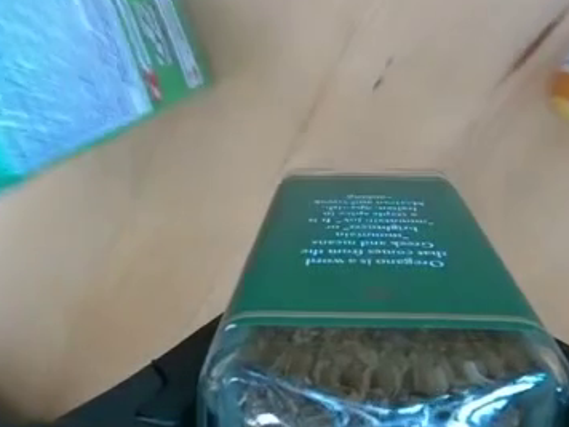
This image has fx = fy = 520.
Prompt: How far off is the surface at column 194, row 63 from whoever took this picture? Report lengths in mm. No need to be exact. Digits only.
Response: 177

Prompt: From the camera, how far is the surface at column 48, row 106? Report lengths in mm. No need to be exact. Digits only.
Response: 98

Prompt: Distance from camera to the surface at column 320, row 184: does it exceed 200 millimetres? True or false?
Response: False.

Prompt: From the camera, how far is the surface at column 190, row 47? Report lengths in mm. No need to be exact. Digits only.
Response: 180

Prompt: Work out which of the surface at column 29, row 407 and the surface at column 302, row 59 is closer to the camera.
Response: surface at column 302, row 59

Prompt: Find the depth of the surface at column 469, row 15. Report lengths in mm. No need to be exact. Digits only.
Response: 173

